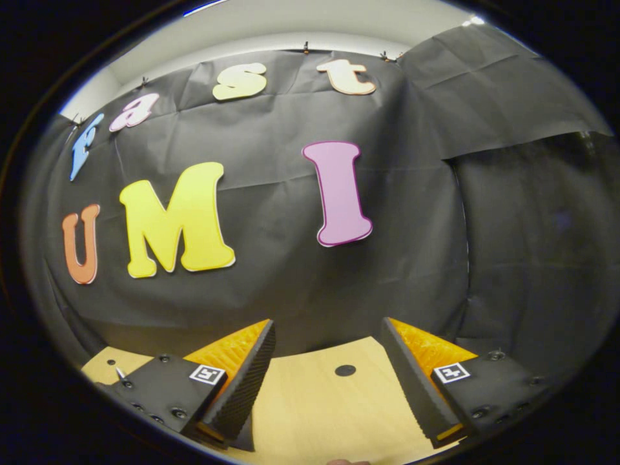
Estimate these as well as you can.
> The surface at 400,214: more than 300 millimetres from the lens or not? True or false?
true
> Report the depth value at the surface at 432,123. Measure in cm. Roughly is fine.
roughly 59 centimetres
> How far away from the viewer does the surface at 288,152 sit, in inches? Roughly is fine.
roughly 22 inches
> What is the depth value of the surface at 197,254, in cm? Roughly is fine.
roughly 49 centimetres
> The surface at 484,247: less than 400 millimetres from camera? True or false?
false
